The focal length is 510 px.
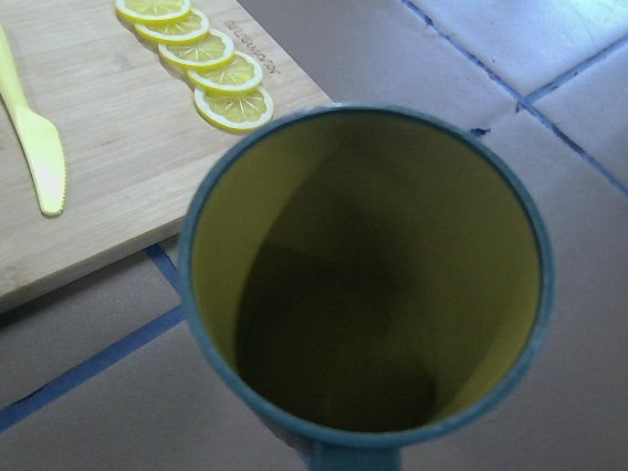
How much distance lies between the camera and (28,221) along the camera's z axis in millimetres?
286

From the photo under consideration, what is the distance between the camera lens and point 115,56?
377 millimetres

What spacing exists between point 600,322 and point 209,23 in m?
0.38

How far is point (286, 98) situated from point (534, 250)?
32.3 centimetres

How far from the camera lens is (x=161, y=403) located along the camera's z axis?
26.8 cm

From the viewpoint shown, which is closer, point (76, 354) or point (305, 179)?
point (305, 179)

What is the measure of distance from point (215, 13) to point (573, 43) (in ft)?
1.45

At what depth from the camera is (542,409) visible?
1.086 ft

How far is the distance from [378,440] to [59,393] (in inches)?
8.81

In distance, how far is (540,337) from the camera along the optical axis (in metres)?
0.10

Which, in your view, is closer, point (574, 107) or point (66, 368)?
point (66, 368)

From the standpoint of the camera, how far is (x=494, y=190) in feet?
0.39

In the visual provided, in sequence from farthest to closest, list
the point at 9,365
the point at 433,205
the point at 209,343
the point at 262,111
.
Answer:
the point at 262,111 > the point at 9,365 > the point at 433,205 > the point at 209,343

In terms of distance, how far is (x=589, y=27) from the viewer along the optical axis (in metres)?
0.66

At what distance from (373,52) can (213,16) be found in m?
0.16

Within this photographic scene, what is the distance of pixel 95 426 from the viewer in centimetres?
25.3

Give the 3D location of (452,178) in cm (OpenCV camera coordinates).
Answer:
(3.4, -1.4, 12.7)

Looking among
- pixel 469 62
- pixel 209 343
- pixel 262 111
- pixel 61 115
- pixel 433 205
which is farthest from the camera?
pixel 469 62

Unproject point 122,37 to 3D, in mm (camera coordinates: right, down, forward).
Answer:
(-147, -152, 390)

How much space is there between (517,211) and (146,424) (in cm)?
22.1

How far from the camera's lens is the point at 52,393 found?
0.26 meters

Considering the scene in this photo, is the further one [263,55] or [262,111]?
[263,55]

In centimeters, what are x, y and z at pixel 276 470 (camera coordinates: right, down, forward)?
(-1.9, 12.2, 26.6)
